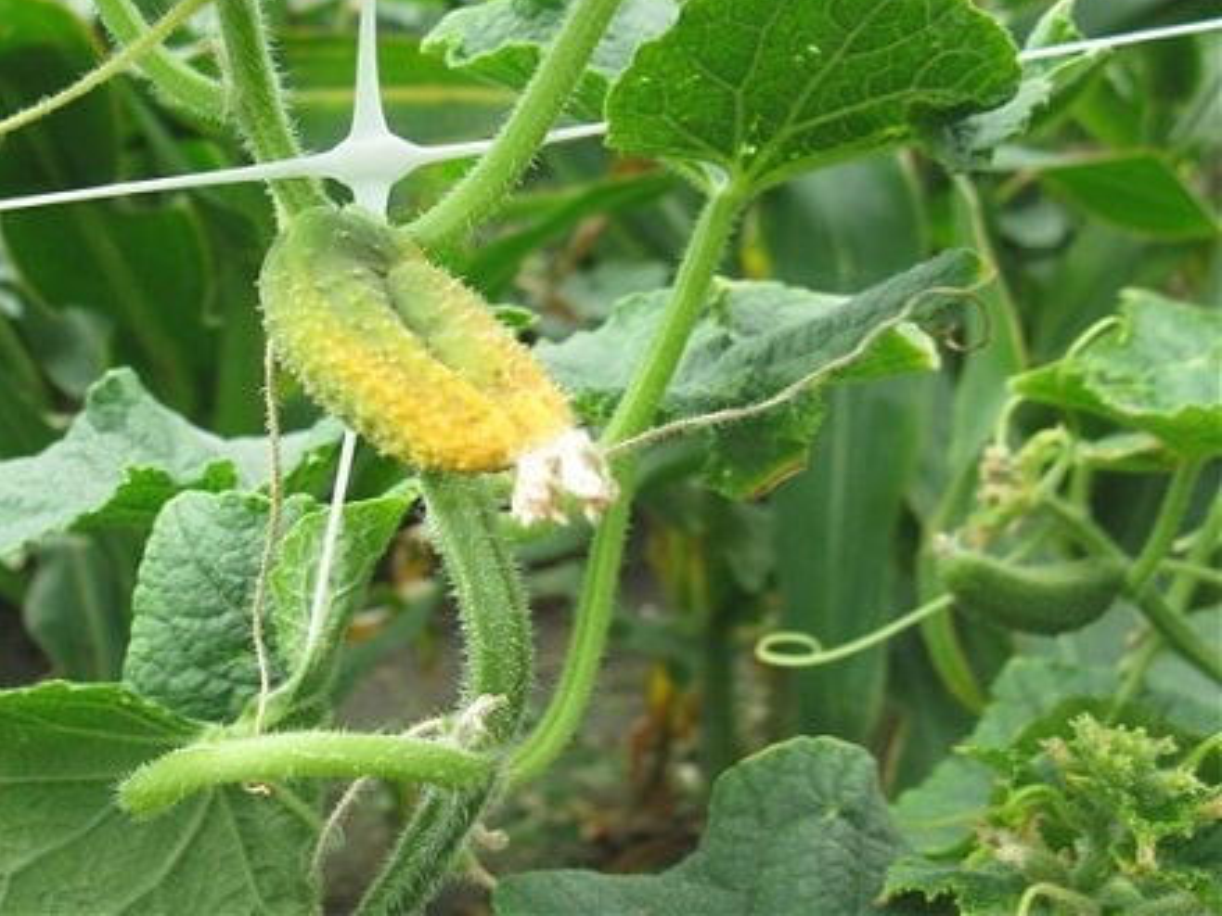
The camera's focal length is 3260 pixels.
Q1. What's the minimum gripper opening that fits around the small unripe cucumber @ (402, 346)? Reply in plain English.
A1. In reality, the small unripe cucumber @ (402, 346) is 3.0 cm wide.

Q2. For my depth test, please say which of the small unripe cucumber @ (402, 346) and the green leaf @ (761, 363) is the farther object. Reply in plain English.
A2. Between the small unripe cucumber @ (402, 346) and the green leaf @ (761, 363), the more distant from the lens is the green leaf.

Q3. For this image, determine the depth of the sunlit leaf @ (811, 65). Reply in plain English.
A3. Looking through the camera, the sunlit leaf @ (811, 65) is about 61.7 cm away.

